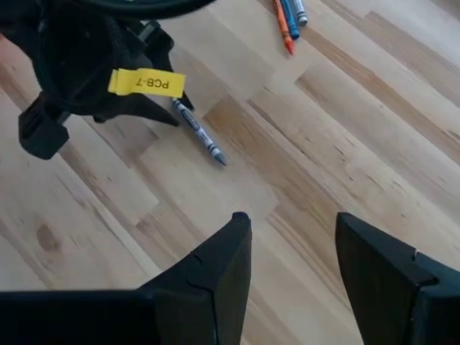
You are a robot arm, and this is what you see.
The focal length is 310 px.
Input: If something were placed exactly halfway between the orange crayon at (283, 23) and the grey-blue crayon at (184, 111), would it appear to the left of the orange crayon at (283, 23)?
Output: Yes
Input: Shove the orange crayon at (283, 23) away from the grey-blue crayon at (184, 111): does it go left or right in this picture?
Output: Right
